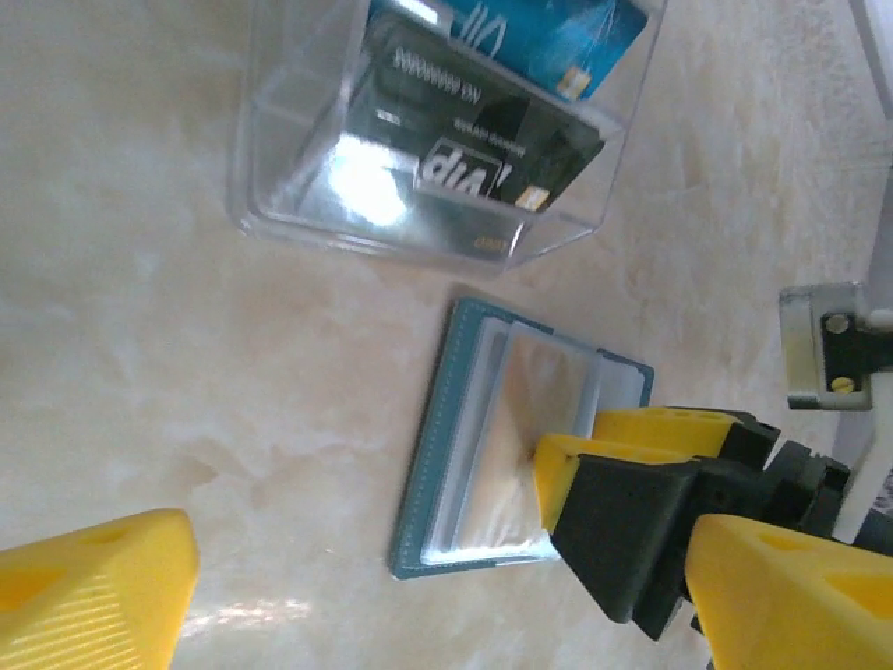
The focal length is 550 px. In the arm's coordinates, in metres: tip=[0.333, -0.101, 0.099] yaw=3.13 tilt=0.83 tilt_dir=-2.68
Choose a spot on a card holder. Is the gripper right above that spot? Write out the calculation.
Card holder: at (426, 461)
Going straight down, the gripper lands at: (236, 437)
Gap right in the picture ≈ 0.064 m
Gap up in the picture ≈ -0.020 m
Picture right, in the arm's axes = (cos(yaw), sin(yaw)) = (cos(3.13), sin(3.13)) = (-1.000, 0.012)
Picture up, in the arm's axes = (-sin(yaw), cos(yaw)) = (-0.012, -1.000)
Move = gap right * picture right + gap up * picture up = 0.064 * (-1.000, 0.012) + (-0.020) * (-0.012, -1.000) = (-0.064, 0.021) m
Goal = tip + move = (0.333, -0.101) + (-0.064, 0.021) = (0.269, -0.080) m
Distance to move = sqrt((-0.064)^2 + 0.021^2) = 0.067 m
Lined up (within 0.02 m)? 0.067 >= 0.02, so no
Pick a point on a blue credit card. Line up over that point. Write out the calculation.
Blue credit card: at (539, 35)
Going straight down, the gripper lands at: (236, 437)
Gap right in the picture ≈ 0.068 m
Gap up in the picture ≈ 0.112 m
Picture right, in the arm's axes = (cos(yaw), sin(yaw)) = (cos(3.13), sin(3.13)) = (-1.000, 0.012)
Picture up, in the arm's axes = (-sin(yaw), cos(yaw)) = (-0.012, -1.000)
Move = gap right * picture right + gap up * picture up = 0.068 * (-1.000, 0.012) + 0.112 * (-0.012, -1.000) = (-0.069, -0.111) m
Goal = tip + move = (0.333, -0.101) + (-0.069, -0.111) = (0.264, -0.212) m
Distance to move = sqrt((-0.069)^2 + (-0.111)^2) = 0.131 m
Lined up to begin with (within 0.02 m)? 0.131 >= 0.02, so no
